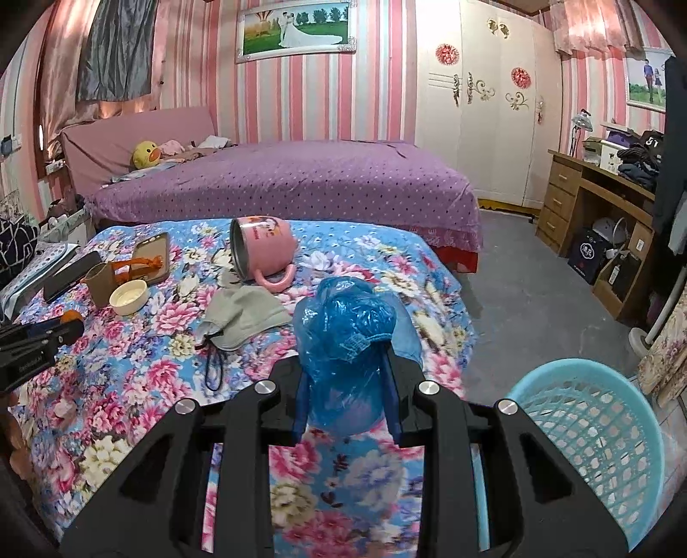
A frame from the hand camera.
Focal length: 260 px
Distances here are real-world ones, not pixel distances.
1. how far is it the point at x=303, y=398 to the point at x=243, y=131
Roughly 10.6 ft.
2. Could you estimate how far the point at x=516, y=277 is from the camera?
It's about 4.1 ft away.
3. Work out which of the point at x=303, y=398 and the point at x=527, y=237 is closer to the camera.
The point at x=303, y=398, I think.
